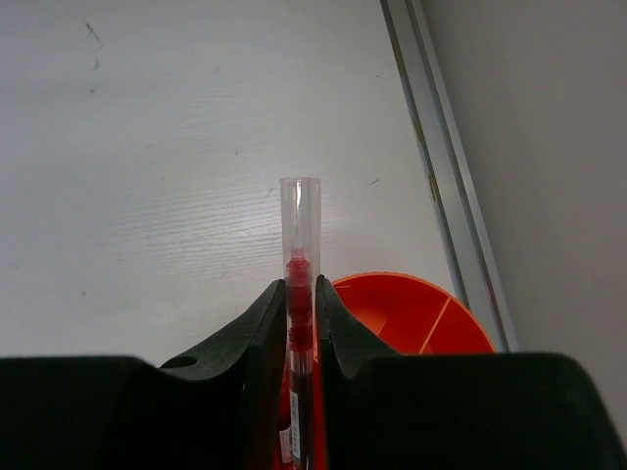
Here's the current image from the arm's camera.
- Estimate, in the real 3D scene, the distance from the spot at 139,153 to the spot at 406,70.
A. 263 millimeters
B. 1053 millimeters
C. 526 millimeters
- A
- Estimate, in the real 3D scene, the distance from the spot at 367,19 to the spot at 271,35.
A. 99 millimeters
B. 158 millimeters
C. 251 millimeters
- A
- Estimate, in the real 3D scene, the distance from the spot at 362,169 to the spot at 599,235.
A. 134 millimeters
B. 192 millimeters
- B
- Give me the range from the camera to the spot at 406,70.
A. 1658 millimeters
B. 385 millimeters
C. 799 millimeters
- B
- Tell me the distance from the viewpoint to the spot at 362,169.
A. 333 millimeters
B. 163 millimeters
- A
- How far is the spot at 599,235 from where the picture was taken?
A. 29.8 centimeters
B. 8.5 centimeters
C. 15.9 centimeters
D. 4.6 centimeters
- A
